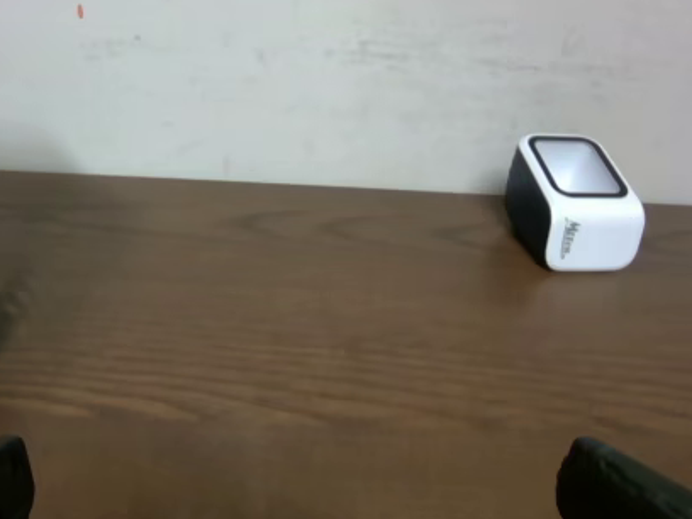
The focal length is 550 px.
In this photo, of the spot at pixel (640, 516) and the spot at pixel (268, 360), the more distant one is the spot at pixel (268, 360).
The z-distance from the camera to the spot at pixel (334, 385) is 34.6 cm.
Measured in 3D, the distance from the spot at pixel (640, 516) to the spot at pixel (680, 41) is 62.6 cm.
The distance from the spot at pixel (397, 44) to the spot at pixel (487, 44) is 8.8 cm.
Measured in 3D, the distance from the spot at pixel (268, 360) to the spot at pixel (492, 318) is 17.8 cm.
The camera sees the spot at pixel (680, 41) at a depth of 57.5 cm.
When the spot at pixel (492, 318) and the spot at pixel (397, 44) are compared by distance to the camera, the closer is the spot at pixel (492, 318).
